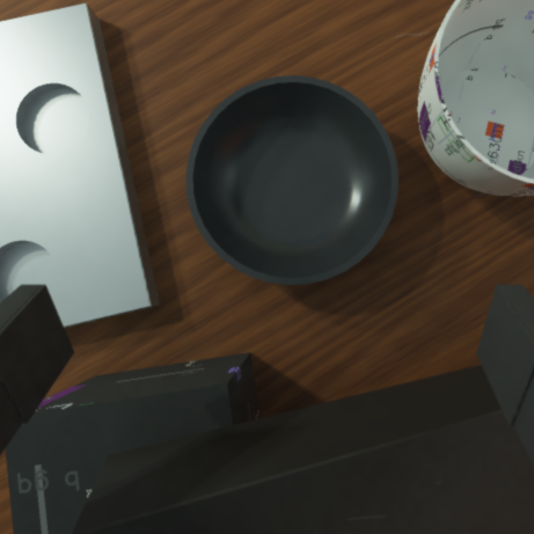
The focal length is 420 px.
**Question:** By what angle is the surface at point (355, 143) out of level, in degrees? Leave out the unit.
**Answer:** 45

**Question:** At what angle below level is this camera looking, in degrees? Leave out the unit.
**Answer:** 85

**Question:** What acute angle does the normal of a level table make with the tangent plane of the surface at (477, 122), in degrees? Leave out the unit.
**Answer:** 90

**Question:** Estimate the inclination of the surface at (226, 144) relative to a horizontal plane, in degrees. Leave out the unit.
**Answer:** 47

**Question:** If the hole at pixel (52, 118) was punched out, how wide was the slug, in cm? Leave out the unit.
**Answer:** 3

